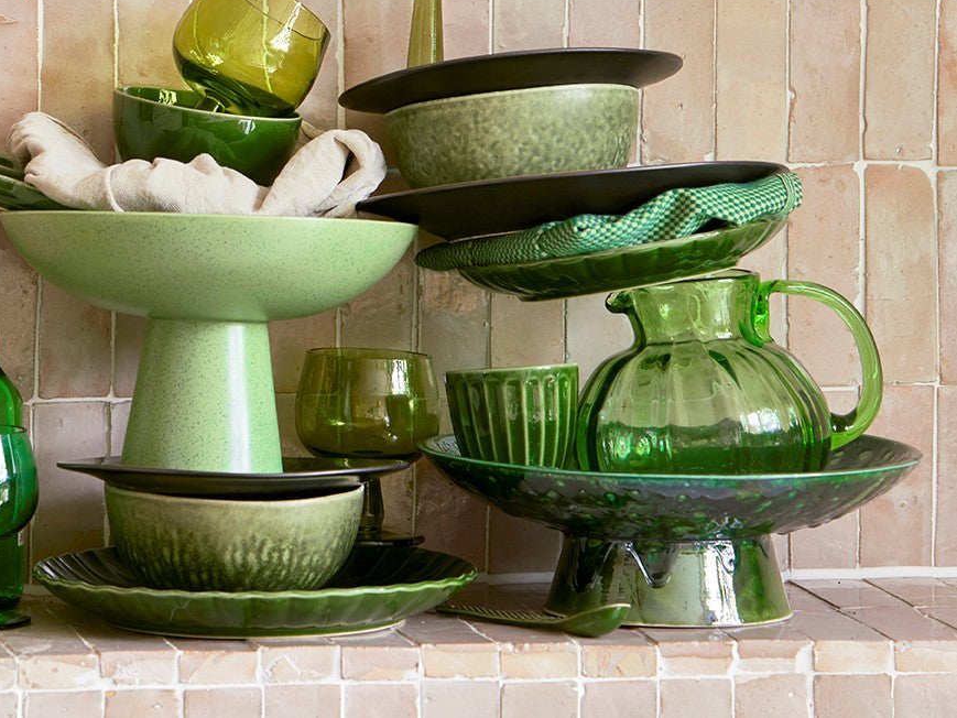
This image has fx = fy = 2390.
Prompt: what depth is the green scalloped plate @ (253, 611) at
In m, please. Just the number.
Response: 1.41

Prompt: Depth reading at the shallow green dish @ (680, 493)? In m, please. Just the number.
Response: 1.41

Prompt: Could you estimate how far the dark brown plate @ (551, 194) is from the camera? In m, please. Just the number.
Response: 1.46

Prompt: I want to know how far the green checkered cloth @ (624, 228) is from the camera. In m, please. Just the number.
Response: 1.44

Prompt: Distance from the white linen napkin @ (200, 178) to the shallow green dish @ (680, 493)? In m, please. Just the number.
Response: 0.35

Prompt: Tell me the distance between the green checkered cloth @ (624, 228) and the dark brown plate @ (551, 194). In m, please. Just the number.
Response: 0.05

